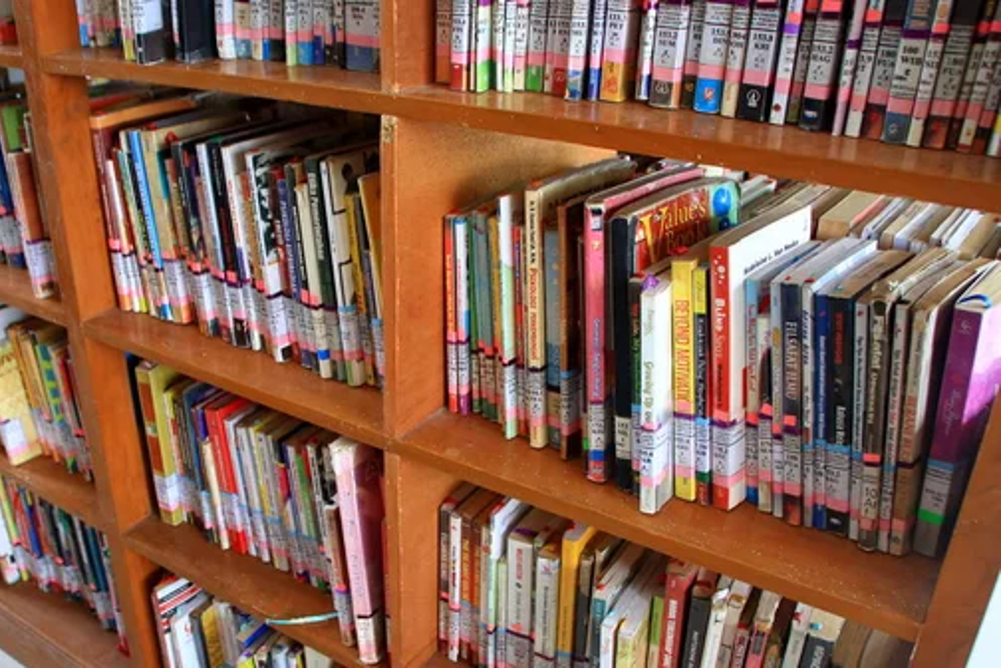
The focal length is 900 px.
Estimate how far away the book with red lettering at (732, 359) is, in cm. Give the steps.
Endpoints: (792, 204), (714, 506)
Actual size: about 31.8 cm
Size in the image = sqrt((792 - 714)^2 + (506 - 204)^2) = 312 px
Distance = focal length * actual size / size in the image = 900 * 31.8 / 312 = 91.7 cm
